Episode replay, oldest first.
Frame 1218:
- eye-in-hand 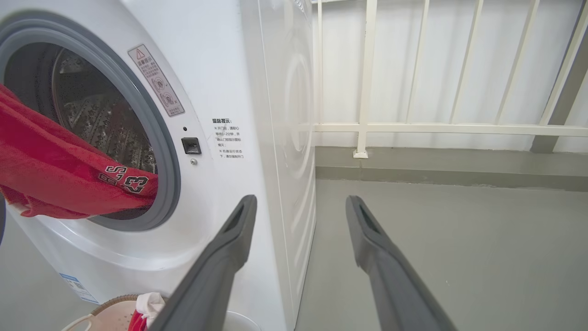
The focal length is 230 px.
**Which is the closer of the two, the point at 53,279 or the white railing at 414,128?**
It's the point at 53,279.

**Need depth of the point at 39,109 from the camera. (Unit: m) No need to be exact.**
Estimated at 0.36 meters.

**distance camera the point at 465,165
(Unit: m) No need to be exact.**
The point at 465,165 sits about 0.99 meters away.

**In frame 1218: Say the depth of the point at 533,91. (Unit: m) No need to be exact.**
Around 0.94 meters.

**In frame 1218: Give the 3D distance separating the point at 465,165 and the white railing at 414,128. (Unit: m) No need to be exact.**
They're about 0.28 meters apart.

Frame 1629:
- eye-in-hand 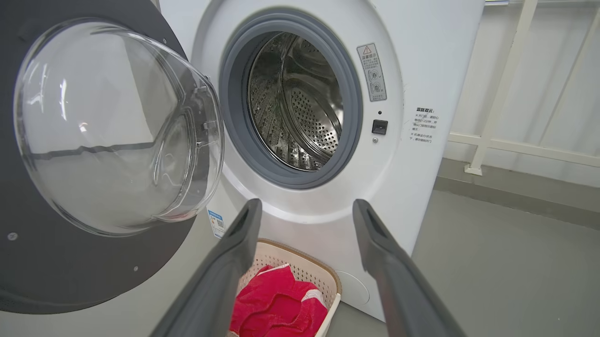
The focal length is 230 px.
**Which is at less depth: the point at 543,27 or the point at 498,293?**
That would be the point at 498,293.

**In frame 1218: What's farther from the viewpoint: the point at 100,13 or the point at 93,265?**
The more distant is the point at 93,265.

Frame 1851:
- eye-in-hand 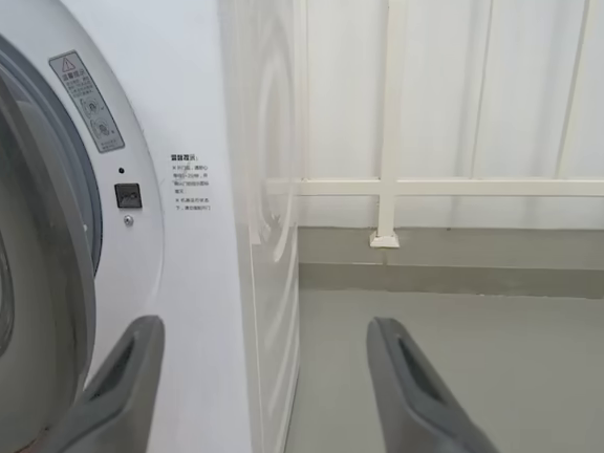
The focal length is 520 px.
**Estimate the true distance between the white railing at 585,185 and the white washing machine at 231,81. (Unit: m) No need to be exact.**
That's roughly 1.13 meters.

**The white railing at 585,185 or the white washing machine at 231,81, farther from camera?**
I think the white railing.

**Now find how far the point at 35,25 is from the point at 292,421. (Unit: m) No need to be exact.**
I get 0.65 meters.

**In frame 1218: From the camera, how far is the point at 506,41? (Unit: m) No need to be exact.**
It's about 0.89 meters away.

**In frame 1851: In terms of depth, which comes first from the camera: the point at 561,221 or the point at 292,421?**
the point at 292,421

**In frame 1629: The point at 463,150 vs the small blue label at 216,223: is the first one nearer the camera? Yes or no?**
no

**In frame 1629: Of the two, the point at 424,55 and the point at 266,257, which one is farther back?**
The more distant is the point at 266,257.

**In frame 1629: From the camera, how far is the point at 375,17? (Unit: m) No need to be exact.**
Its depth is about 0.29 meters.

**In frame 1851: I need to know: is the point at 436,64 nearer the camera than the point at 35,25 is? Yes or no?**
no

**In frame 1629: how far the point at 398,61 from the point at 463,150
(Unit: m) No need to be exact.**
Looks like 1.07 meters.

